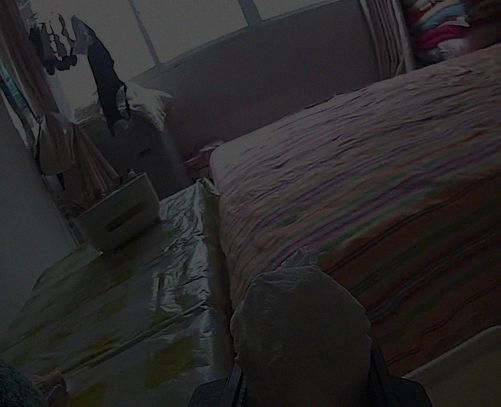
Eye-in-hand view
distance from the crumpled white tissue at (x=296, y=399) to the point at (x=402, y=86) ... 1.36 metres.
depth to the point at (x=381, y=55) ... 2.71 metres.
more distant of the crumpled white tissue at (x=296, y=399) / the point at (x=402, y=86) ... The point at (x=402, y=86).
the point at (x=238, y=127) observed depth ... 2.83 metres.
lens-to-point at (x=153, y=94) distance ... 2.42 metres.
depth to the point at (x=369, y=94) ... 1.31 metres.
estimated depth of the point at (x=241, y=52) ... 2.71 metres.
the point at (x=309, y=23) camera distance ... 2.71 metres.
